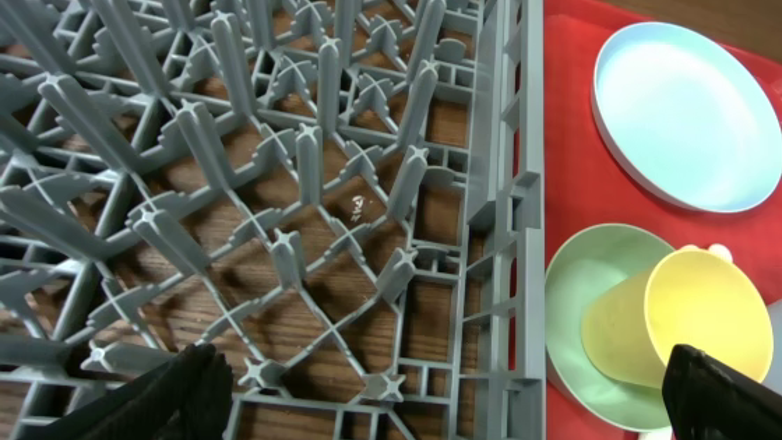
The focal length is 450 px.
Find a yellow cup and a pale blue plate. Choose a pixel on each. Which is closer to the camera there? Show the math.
Yellow cup: at (690, 303), depth ≈ 24.5 cm
Pale blue plate: at (687, 122), depth ≈ 39.7 cm
Depths: 24.5 < 39.7
Answer: yellow cup
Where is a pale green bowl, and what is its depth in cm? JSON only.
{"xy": [609, 250], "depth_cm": 30.6}
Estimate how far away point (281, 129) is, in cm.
29.5
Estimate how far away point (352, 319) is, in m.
0.248
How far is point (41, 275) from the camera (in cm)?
22.2
